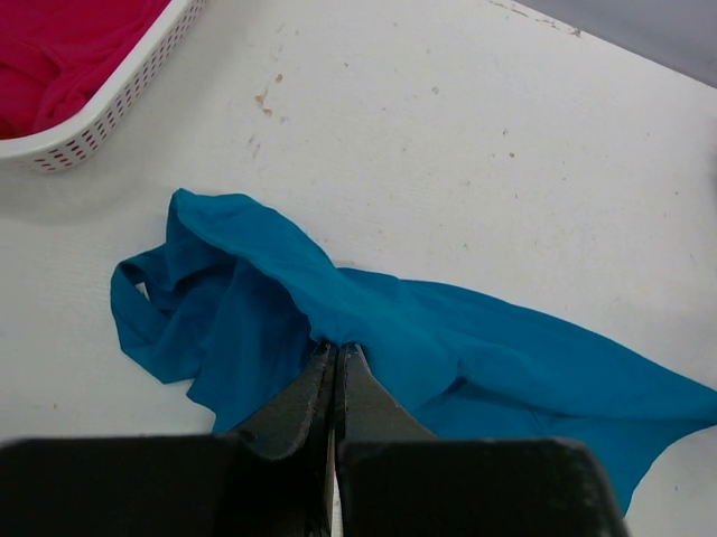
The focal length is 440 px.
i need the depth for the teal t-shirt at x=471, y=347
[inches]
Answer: 15.1 inches
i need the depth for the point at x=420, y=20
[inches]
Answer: 18.4 inches
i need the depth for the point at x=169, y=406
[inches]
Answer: 12.7 inches
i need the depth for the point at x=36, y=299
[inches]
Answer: 12.2 inches
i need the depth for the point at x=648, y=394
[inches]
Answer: 17.3 inches
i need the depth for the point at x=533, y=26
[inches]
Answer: 20.5 inches
